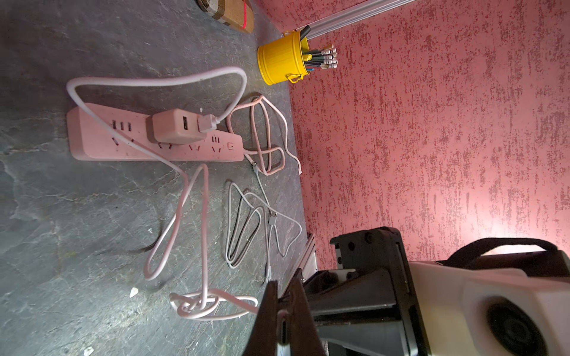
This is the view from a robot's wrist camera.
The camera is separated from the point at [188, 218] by 0.281 m.
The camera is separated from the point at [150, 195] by 0.234 m.
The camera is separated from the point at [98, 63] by 0.198 m.
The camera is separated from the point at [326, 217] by 0.826 m.
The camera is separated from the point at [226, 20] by 0.368 m.
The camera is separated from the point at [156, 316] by 0.230 m.
